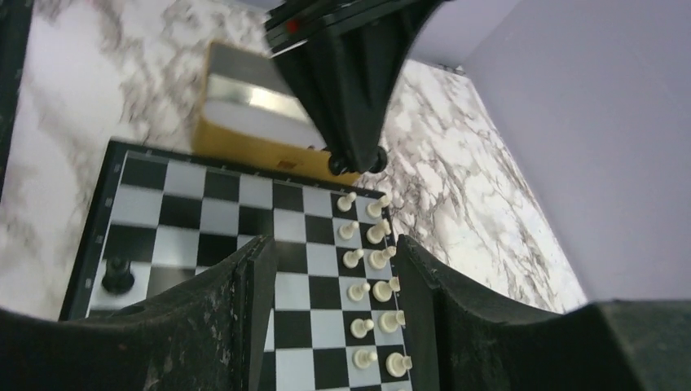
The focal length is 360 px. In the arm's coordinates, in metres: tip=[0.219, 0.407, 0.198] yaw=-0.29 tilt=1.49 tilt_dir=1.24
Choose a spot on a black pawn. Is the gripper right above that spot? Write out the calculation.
Black pawn: pixel (118, 278)
Going straight down, the gripper lands at: (223, 335)
Gap right in the image ~ -0.083 m
Gap up in the image ~ 0.022 m
Image right, in the arm's axes = (cos(yaw), sin(yaw)) = (cos(-0.29), sin(-0.29)) = (0.958, -0.286)
Image up, in the arm's axes = (-sin(yaw), cos(yaw)) = (0.286, 0.958)
Move = gap right * image right + gap up * image up = -0.083 * (0.958, -0.286) + 0.022 * (0.286, 0.958) = (-0.073, 0.045) m
Goal = tip + move = (0.219, 0.407) + (-0.073, 0.045) = (0.146, 0.452) m
Length of the move = sqrt((-0.073)**2 + 0.045**2) = 0.086 m
Lined up (within 0.02 m)? 0.086 >= 0.02, so no
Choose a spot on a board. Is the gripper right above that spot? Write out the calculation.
Board: pixel (183, 207)
Going straight down, the gripper lands at: (223, 335)
Gap right in the image ~ -0.057 m
Gap up in the image ~ 0.092 m
Image right, in the arm's axes = (cos(yaw), sin(yaw)) = (cos(-0.29), sin(-0.29)) = (0.958, -0.286)
Image up, in the arm's axes = (-sin(yaw), cos(yaw)) = (0.286, 0.958)
Move = gap right * image right + gap up * image up = -0.057 * (0.958, -0.286) + 0.092 * (0.286, 0.958) = (-0.028, 0.104) m
Goal = tip + move = (0.219, 0.407) + (-0.028, 0.104) = (0.191, 0.511) m
Length of the move = sqrt((-0.028)**2 + 0.104**2) = 0.108 m
Lined up (within 0.02 m)? 0.108 >= 0.02, so no
